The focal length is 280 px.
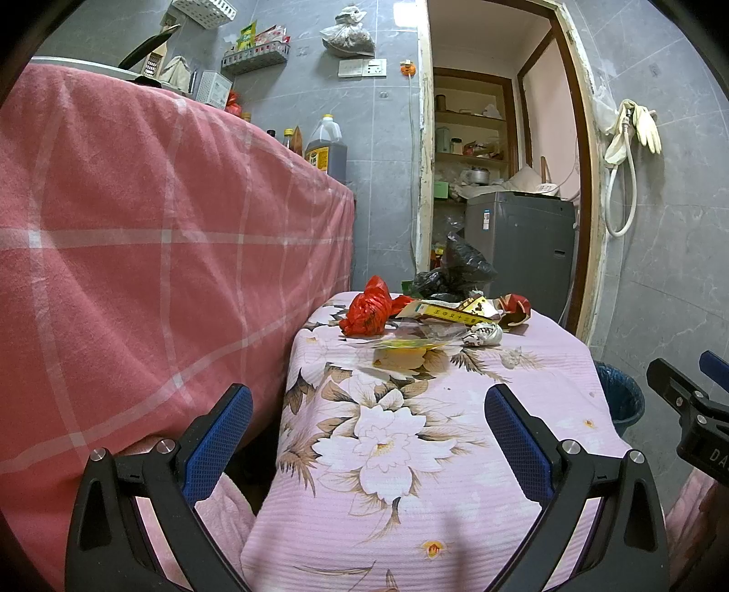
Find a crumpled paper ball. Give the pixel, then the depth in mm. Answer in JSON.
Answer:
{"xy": [482, 336], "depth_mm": 325}

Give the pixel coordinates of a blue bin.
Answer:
(619, 400)

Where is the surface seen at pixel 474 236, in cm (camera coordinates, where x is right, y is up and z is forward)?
(59.4, 38.5, 141.6)

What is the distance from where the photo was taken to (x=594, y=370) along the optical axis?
284mm

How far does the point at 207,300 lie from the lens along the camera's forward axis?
204 millimetres

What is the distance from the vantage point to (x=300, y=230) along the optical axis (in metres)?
0.392

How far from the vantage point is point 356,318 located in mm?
352

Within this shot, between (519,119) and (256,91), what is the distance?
6.286ft

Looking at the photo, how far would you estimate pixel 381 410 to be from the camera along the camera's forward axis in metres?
0.229

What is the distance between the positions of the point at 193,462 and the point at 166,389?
0.131 meters

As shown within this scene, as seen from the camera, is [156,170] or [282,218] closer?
[156,170]

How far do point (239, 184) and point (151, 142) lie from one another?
0.110 m

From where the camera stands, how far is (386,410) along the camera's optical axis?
0.752 feet

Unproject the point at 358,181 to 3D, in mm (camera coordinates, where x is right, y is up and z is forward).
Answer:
(-23, 403, 836)

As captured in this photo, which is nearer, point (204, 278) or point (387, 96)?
point (204, 278)

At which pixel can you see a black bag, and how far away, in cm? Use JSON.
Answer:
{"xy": [455, 269], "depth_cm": 43.2}

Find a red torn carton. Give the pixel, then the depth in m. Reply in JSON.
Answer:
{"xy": [514, 309], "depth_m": 0.408}

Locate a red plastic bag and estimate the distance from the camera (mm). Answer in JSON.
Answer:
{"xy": [366, 313], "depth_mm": 358}

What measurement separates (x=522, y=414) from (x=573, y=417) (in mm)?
195

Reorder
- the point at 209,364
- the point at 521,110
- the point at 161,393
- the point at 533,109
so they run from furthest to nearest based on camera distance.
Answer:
the point at 521,110, the point at 533,109, the point at 209,364, the point at 161,393

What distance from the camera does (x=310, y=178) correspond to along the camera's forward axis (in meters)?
0.398

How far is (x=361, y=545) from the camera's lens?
112 mm

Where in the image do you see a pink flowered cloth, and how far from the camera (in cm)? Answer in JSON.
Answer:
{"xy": [409, 455], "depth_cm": 17.5}
